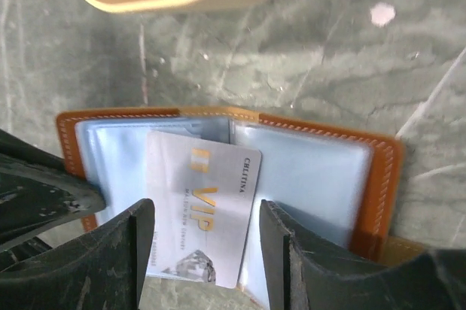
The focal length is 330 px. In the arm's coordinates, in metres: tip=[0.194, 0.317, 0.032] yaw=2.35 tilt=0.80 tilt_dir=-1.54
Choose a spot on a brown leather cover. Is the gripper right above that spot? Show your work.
Brown leather cover: at (380, 192)
Spot straight below the gripper: (218, 202)
Offset right in the picture ~ 0.066 m
Offset up in the picture ~ 0.020 m
Picture right, in the arm's axes = (cos(yaw), sin(yaw)) = (cos(2.35), sin(2.35)) = (-0.703, 0.711)
Picture up, in the arm's axes = (-sin(yaw), cos(yaw)) = (-0.711, -0.703)
Move = offset right * picture right + offset up * picture up = 0.066 * (-0.703, 0.711) + 0.020 * (-0.711, -0.703) = (-0.061, 0.033) m
Target = tip + move = (0.194, 0.317) + (-0.061, 0.033) = (0.133, 0.350) m
Length of the move = sqrt((-0.061)**2 + 0.033**2) = 0.069 m
Lined up (within 0.02 m)? 0.069 >= 0.02, so no
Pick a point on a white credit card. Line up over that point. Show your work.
White credit card: at (202, 171)
Spot straight below the gripper: (218, 202)
Offset right in the picture ~ -0.007 m
Offset up in the picture ~ 0.016 m
Picture right, in the arm's axes = (cos(yaw), sin(yaw)) = (cos(2.35), sin(2.35)) = (-0.703, 0.711)
Picture up, in the arm's axes = (-sin(yaw), cos(yaw)) = (-0.711, -0.703)
Move = offset right * picture right + offset up * picture up = -0.007 * (-0.703, 0.711) + 0.016 * (-0.711, -0.703) = (-0.006, -0.016) m
Target = tip + move = (0.194, 0.317) + (-0.006, -0.016) = (0.188, 0.301) m
Length of the move = sqrt((-0.006)**2 + (-0.016)**2) = 0.017 m
Lined up already (within 0.02 m)? 0.017 < 0.02, so yes
